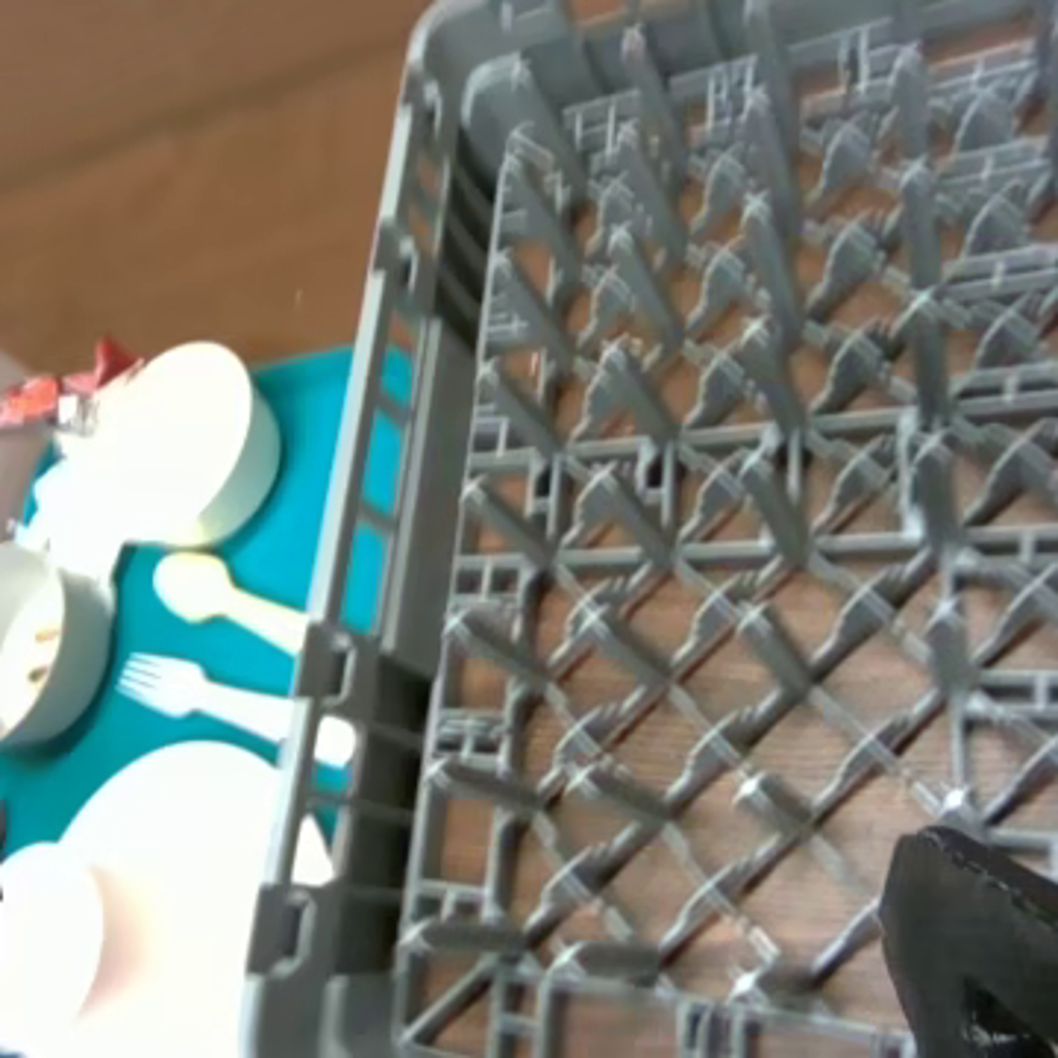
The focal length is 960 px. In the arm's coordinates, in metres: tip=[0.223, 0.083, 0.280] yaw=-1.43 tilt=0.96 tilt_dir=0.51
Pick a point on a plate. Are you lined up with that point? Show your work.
Plate: at (168, 871)
Spot straight below the gripper: (818, 944)
Gap right in the picture ≈ -0.294 m
Gap up in the picture ≈ 0.034 m
Picture right, in the arm's axes = (cos(yaw), sin(yaw)) = (cos(-1.43), sin(-1.43)) = (0.140, -0.990)
Picture up, in the arm's axes = (-sin(yaw), cos(yaw)) = (0.990, 0.140)
Move = gap right × picture right + gap up × picture up = -0.294 × (0.140, -0.990) + 0.034 × (0.990, 0.140) = (-0.007, 0.296) m
Goal = tip + move = (0.223, 0.083) + (-0.007, 0.296) = (0.216, 0.379) m
Length of the move = √((-0.007)² + 0.296²) = 0.296 m
Lined up (within 0.02 m)? 0.296 ≥ 0.02, so no
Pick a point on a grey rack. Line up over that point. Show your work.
Grey rack: at (859, 442)
Spot straight below the gripper: (818, 944)
Gap right in the picture ≈ 0.044 m
Gap up in the picture ≈ 0.183 m
Picture right, in the arm's axes = (cos(yaw), sin(yaw)) = (cos(-1.43), sin(-1.43)) = (0.140, -0.990)
Picture up, in the arm's axes = (-sin(yaw), cos(yaw)) = (0.990, 0.140)
Move = gap right × picture right + gap up × picture up = 0.044 × (0.140, -0.990) + 0.183 × (0.990, 0.140) = (0.187, -0.018) m
Goal = tip + move = (0.223, 0.083) + (0.187, -0.018) = (0.410, 0.065) m
Length of the move = √(0.187² + (-0.018)²) = 0.188 m
Lined up before the move (within 0.02 m)? 0.188 ≥ 0.02, so no
